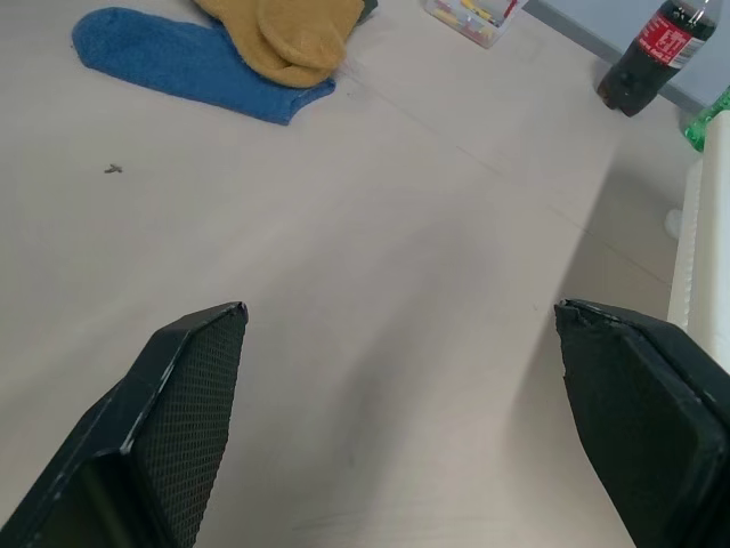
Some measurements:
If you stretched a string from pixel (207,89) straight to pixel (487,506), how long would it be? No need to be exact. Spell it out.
Thirty centimetres
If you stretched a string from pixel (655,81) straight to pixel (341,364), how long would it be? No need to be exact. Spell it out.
Fifty centimetres
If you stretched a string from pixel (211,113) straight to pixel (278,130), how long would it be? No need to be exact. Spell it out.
Five centimetres
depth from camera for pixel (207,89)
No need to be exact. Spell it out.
Thirty centimetres
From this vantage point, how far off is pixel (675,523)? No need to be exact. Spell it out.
Six centimetres
